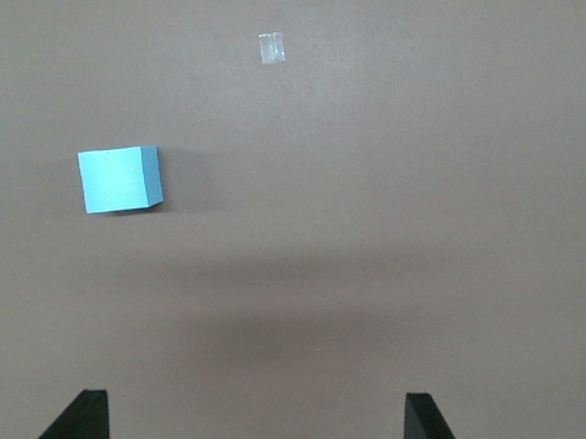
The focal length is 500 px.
Input: Moving forward 50 cm along where it's aimed, does the hand stay short of the small pale scrap at pixel (x=274, y=52)? Reply YES or NO.
Output: NO
Input: In the wrist-mounted camera's picture, how far above or below the tool's aim does the blue block at pixel (x=121, y=178) appear in cm?
Output: up by 6.7 cm
Input: how far up or down should you move the gripper, in its own frame, to line up on the small pale scrap at pixel (x=274, y=52) in cm?
Output: up by 19.6 cm
Input: Where does the blue block at pixel (x=121, y=178) sit laterally compared with the fingertips in cm?
Output: left by 15.3 cm
